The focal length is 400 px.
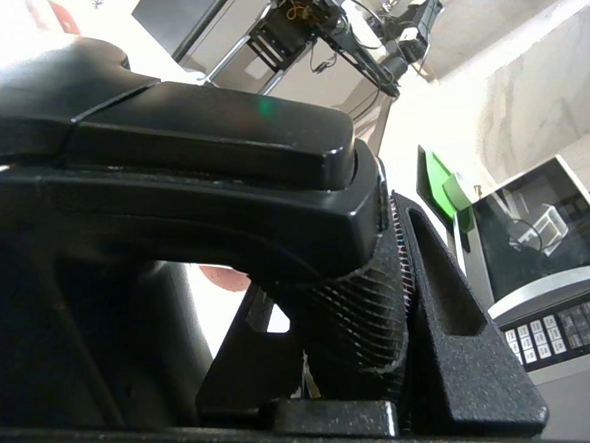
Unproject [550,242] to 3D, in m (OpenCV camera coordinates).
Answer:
(0.432, 0.035, 0.640)

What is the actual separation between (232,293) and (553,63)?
4.382 feet

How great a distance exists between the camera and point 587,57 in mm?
1170

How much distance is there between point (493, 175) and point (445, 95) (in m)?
0.354

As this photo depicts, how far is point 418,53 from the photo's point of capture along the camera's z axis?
46.84 inches

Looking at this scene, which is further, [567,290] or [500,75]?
[500,75]

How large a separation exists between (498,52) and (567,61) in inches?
10.26

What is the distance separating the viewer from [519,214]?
750mm

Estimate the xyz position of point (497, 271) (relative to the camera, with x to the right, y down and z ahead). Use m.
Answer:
(0.364, 0.089, 0.690)

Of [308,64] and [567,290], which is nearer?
[567,290]

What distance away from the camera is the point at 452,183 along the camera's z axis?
3.226 feet

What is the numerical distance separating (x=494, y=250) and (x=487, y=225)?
8.3 centimetres

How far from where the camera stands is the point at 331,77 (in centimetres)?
132.0

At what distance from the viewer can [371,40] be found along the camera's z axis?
1218 millimetres

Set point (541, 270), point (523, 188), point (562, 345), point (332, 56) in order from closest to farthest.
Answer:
point (562, 345)
point (541, 270)
point (523, 188)
point (332, 56)

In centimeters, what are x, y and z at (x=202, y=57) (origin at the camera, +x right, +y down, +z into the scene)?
(-33.3, -59.3, 146.0)

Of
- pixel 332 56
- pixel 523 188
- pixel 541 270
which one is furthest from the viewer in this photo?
pixel 332 56

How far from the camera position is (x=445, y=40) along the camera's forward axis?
5.478 feet

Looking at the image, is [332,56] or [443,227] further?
[332,56]

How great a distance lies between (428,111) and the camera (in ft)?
4.660

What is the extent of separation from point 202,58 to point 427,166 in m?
0.932

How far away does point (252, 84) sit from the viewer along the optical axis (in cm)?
139.4

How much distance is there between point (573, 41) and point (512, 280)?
3.165 ft
